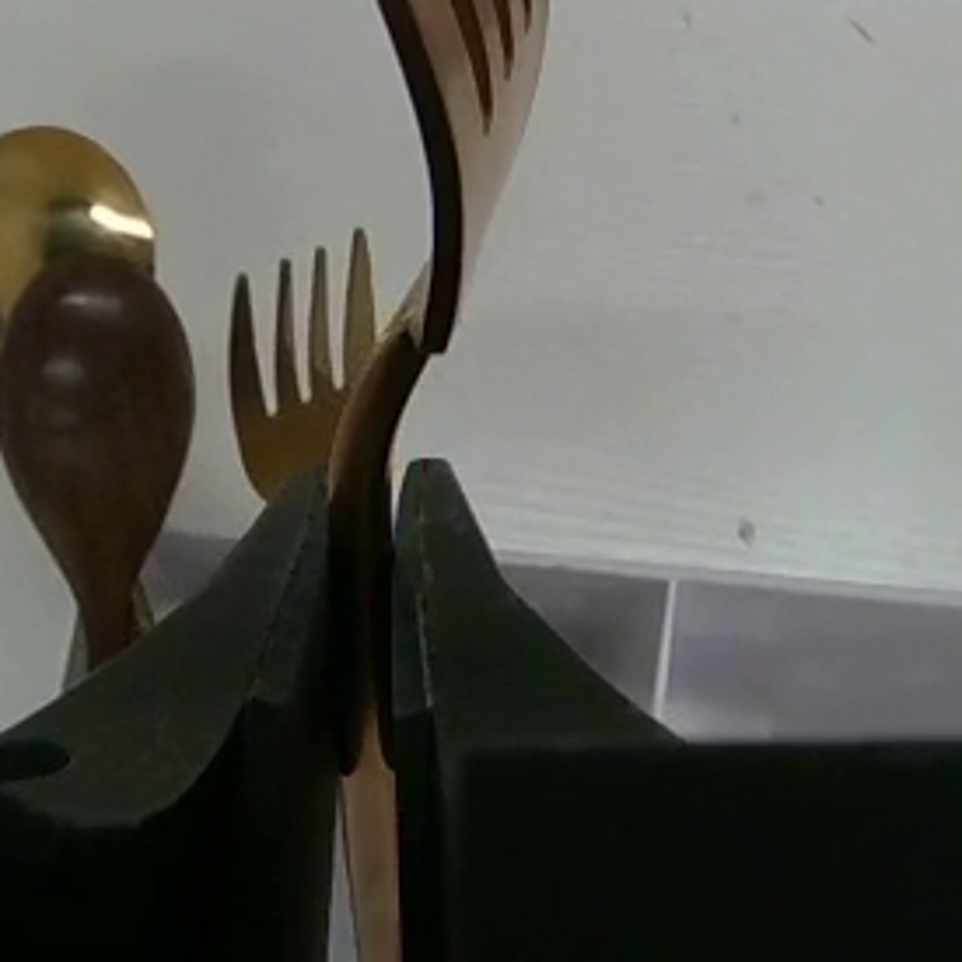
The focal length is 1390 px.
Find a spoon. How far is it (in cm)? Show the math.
Position in the image: (96, 365)
Edges: (5, 461), (183, 461)
Size in the image = 183 - 5 = 178 px
Physical size ≈ 2.9 cm
Distance from the camera = focal length * physical size / size in the image = 1390 * 2.9 / 178 = 22.6 cm
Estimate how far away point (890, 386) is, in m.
0.331
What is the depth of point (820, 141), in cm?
35.0
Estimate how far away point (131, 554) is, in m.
0.236
